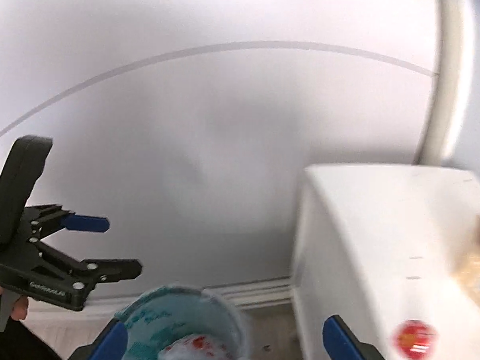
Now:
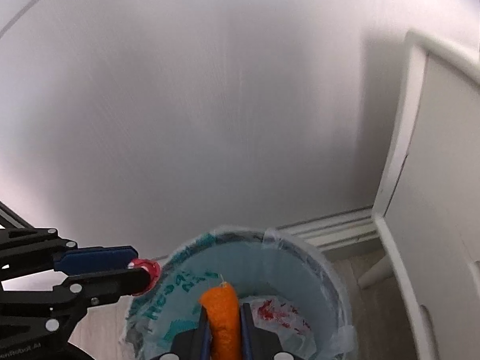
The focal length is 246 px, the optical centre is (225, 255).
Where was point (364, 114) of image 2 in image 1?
[294, 208]
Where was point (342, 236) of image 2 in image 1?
[279, 296]
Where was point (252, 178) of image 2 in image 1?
[207, 247]
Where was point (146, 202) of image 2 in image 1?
[128, 252]
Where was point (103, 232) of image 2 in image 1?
hidden
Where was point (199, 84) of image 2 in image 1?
[172, 183]
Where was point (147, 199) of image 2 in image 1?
[129, 250]
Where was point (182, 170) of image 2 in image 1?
[157, 236]
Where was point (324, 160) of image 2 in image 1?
[262, 239]
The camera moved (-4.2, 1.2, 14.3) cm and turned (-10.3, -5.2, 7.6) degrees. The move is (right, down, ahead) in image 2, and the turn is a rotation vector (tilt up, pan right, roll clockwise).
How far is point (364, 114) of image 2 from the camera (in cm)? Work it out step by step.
In image 1: (294, 208)
Lens distortion: too large to triangulate
Depth by eye ≈ 25.3 cm
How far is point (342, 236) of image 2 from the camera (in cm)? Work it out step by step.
In image 1: (279, 296)
Lens distortion: too large to triangulate
Depth by eye ≈ 47.0 cm
